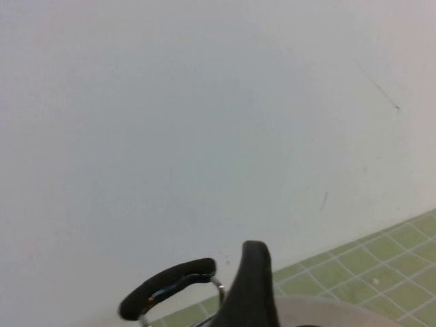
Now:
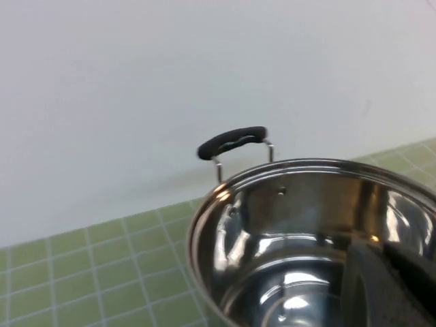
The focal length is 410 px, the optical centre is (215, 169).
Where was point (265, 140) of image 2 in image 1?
[213, 279]
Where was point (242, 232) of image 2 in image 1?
out of view
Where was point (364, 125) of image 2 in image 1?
[323, 231]
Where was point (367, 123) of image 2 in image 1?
[326, 230]
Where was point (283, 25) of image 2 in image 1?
[226, 137]
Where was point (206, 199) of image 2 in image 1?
out of view
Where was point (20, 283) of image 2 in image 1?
out of view
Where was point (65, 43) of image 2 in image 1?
out of view
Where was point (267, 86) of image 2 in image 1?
[214, 202]
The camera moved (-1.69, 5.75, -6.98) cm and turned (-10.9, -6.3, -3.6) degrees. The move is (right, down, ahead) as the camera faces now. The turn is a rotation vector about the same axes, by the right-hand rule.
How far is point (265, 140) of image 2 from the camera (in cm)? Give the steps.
Match in image 1: (213, 279)
Lens distortion: small
Without the rotation = (213, 279) rotated by (10.9, 6.3, 3.6) degrees = (253, 200)
Disparity in y = 200 - 140 = 60 px
Pixels from centre = 200 - 169 = 31 px
Depth = (focal length × move down - pixels from centre × move ahead) / disparity = (410 × 5.75 - 31 × (-6.98)) / 60 = (2357.5 - (-216.38)) / 60 = 2573.88 / 60 = 42.9 cm
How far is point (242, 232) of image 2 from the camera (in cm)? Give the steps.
Match in image 1: out of view, so can't triangulate
Estimated depth ≈ 42.5 cm
